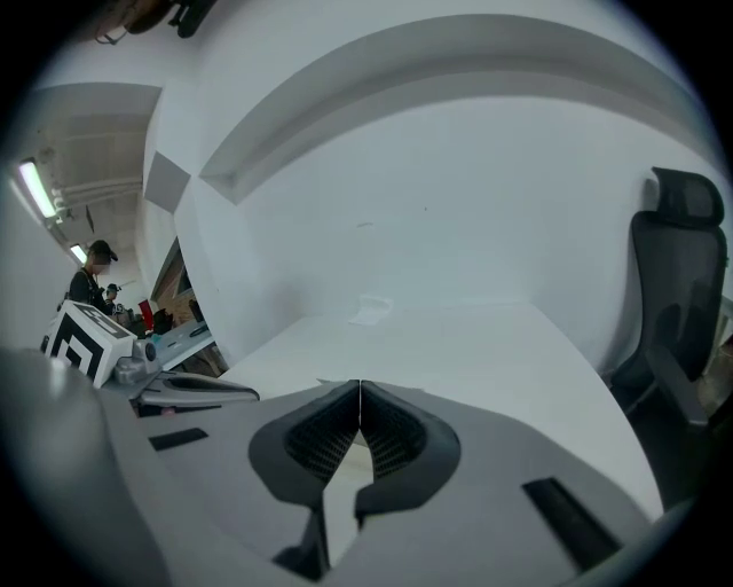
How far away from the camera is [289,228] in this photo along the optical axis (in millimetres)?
564

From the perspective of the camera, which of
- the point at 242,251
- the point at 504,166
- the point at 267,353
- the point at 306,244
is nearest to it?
the point at 504,166

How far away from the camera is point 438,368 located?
280mm

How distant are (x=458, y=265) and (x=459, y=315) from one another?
0.132 m

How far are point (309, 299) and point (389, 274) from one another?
1.081 feet

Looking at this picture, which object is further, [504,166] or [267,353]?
[267,353]

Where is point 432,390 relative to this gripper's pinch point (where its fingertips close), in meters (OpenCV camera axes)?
(0.110, 0.097, 0.134)

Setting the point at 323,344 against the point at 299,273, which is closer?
the point at 323,344

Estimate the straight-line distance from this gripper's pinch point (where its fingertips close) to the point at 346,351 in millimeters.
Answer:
306

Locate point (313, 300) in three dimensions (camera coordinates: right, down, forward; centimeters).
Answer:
(-20.1, 2.6, 63.9)

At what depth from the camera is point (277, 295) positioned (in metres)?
0.707

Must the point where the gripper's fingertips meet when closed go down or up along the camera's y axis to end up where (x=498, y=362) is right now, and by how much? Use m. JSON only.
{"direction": "down", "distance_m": 0.066}

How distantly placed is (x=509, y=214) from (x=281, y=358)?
68.6 cm

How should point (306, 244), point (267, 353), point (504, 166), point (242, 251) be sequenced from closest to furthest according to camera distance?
point (504, 166), point (267, 353), point (306, 244), point (242, 251)

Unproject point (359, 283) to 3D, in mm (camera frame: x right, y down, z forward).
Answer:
(-23, -33, 543)

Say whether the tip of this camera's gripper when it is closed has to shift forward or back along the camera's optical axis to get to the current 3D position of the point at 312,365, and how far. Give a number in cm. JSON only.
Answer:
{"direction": "forward", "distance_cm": 26.7}

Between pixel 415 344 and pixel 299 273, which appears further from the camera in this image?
pixel 299 273

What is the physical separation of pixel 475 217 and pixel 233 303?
890 millimetres

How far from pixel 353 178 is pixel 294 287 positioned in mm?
443

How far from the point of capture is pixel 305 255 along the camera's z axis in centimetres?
57.9

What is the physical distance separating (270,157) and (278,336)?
0.648 m

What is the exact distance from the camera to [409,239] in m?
0.441

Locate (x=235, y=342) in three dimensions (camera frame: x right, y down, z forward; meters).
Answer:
(-0.583, 0.214, 0.650)

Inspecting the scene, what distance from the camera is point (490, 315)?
0.378m

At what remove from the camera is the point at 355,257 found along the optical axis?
1.692ft

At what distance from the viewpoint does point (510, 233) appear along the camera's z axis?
34.0 centimetres

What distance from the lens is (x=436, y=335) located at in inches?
14.62
